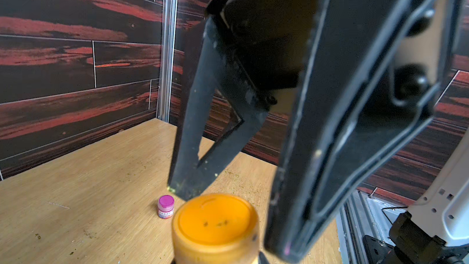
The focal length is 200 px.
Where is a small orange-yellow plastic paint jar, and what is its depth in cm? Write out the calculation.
Location: (215, 224)
Opposite edges: (175, 259), (257, 256)
Size in the image = √((257 - 175)² + (259 - 256)²) = 82 px
True size ≈ 2.9 cm
Distance from the camera = focal length · true size / size in the image = 200 · 2.9 / 82 = 7.1 cm
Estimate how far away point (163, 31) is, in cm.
68.2
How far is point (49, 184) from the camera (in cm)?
41.6
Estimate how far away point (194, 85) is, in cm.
9.7
